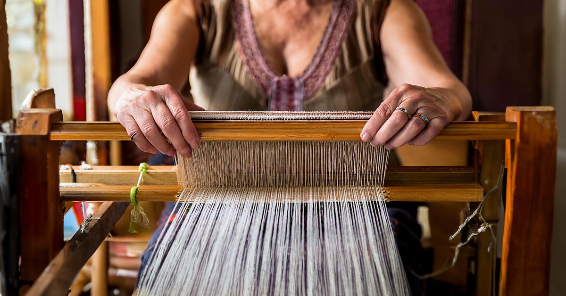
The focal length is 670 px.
The loom side post at 39,187 lies at roughly 95.4 centimetres from the camera.
The hanging cord at 472,234 lies at roughly 100.6 centimetres from the camera.
From the lens, the wooden dowel at 282,130 is about 92.7 centimetres away.
The range from the camera to pixel 207,225 is 94.7 centimetres.
In camera coordinates, pixel 432,65 has a depth of 126.4 centimetres.
The estimated depth of pixel 371,229 from the camera is 93.9 centimetres.
The range from the camera to pixel 406,192 is 99.8 centimetres.
The actual distance between the loom side post at 39,187 and pixel 371,229 is close to 47.2 centimetres.
